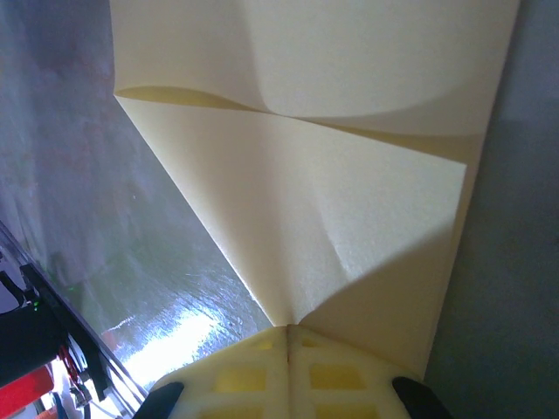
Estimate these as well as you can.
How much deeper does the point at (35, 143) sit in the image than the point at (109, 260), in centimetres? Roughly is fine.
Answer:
3 cm
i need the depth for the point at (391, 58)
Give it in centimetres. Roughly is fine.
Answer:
5 cm
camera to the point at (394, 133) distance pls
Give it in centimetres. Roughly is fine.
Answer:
6 cm
